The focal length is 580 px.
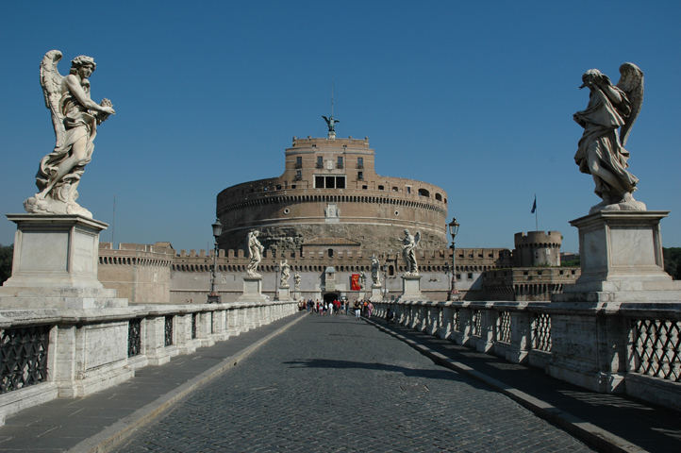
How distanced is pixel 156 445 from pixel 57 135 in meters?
3.38

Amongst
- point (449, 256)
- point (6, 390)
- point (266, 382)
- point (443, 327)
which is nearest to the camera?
point (6, 390)

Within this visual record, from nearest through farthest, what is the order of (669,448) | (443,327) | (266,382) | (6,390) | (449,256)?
(669,448), (6,390), (266,382), (443,327), (449,256)

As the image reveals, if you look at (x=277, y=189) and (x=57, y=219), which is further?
(x=277, y=189)

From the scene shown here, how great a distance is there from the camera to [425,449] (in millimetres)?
4027

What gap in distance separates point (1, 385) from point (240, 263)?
6067cm

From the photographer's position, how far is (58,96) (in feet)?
19.3

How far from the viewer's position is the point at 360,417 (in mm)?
5008

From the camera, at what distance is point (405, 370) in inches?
317

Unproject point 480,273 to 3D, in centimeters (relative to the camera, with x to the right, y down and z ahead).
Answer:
(1603, 534, 6644)

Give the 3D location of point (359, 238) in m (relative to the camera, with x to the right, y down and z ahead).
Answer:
(2.47, 1.50, 74.00)

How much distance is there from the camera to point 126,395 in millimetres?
5375

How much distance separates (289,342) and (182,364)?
536cm

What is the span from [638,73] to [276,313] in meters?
21.1

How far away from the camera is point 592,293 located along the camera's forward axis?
563 cm

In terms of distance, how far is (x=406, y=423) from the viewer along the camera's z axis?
190 inches

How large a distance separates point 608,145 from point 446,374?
3.45m

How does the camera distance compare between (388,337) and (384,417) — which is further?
(388,337)

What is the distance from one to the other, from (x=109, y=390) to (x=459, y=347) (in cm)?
686

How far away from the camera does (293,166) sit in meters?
77.2

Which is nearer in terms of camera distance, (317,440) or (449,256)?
(317,440)

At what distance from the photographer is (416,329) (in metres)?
17.2

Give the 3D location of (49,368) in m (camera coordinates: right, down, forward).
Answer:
(-2.52, 1.23, 5.02)
